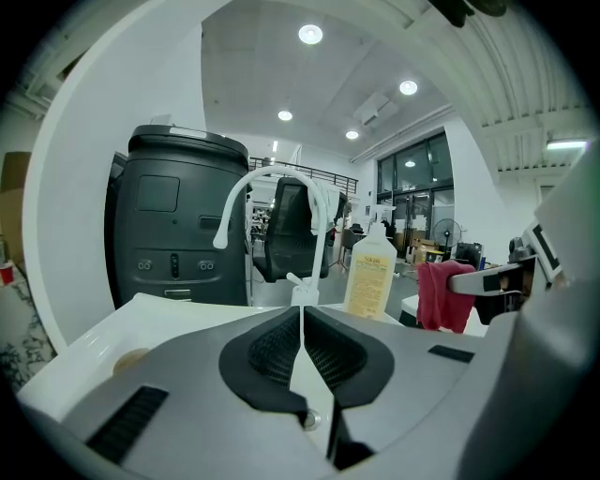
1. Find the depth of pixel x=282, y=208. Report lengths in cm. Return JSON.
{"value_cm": 79.2}
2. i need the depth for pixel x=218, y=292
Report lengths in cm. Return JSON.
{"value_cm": 52.1}
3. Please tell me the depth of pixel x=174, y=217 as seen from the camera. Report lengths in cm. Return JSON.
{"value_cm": 39.8}
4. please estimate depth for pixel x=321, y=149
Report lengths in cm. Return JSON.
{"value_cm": 574.6}
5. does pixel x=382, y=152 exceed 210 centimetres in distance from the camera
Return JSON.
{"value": true}
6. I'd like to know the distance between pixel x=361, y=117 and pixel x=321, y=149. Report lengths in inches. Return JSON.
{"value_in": 85.6}
